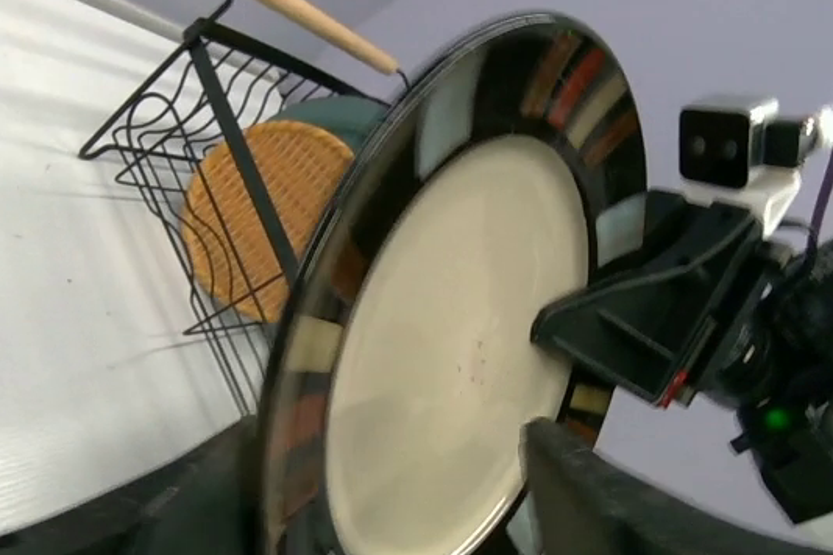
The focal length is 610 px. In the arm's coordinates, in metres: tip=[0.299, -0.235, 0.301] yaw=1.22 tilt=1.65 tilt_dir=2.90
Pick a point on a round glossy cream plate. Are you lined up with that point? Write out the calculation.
Round glossy cream plate: pixel (434, 379)
Spot straight below the gripper: (328, 455)
Error right in the picture ≈ 0.033 m
Error up in the picture ≈ 0.048 m
Picture right, in the arm's axes = (cos(yaw), sin(yaw)) = (cos(1.22), sin(1.22)) = (0.344, 0.939)
Picture up, in the arm's axes = (-sin(yaw), cos(yaw)) = (-0.939, 0.344)
Move = error right · picture right + error up · picture up = 0.033 · (0.344, 0.939) + 0.048 · (-0.939, 0.344) = (-0.034, 0.047) m
Goal = tip + move = (0.299, -0.235) + (-0.034, 0.047) = (0.265, -0.188) m
Distance to move = √((-0.034)² + 0.047²) = 0.058 m
Lined up (within 0.02 m)? 0.058 ≥ 0.02, so no
